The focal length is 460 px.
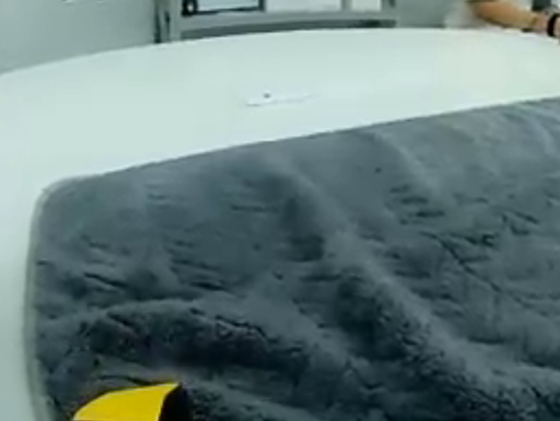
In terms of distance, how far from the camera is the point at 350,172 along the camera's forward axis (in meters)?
0.331

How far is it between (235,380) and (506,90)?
22.92 inches

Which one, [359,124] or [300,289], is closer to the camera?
[300,289]

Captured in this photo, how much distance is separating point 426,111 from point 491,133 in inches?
3.67

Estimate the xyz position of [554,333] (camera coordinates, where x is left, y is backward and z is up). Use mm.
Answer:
(-115, -168, -56)

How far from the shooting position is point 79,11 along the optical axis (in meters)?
2.256

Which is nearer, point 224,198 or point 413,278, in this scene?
point 413,278

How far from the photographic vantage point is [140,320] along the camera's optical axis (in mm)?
185

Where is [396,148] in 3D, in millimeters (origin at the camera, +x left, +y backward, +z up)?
(-95, -368, 51)

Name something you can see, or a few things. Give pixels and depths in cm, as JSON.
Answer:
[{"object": "grey towel", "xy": [391, 300], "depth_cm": 19.8}]

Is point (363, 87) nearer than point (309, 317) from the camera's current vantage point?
No

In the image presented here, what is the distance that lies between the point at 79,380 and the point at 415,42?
3.349 feet

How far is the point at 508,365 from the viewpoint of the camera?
156 mm

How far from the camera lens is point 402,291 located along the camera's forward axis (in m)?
0.204

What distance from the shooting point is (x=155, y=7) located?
243.8cm

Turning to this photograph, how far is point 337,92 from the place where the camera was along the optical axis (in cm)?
55.1

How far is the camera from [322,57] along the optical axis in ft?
2.548

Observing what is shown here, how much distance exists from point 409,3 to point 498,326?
187.1cm
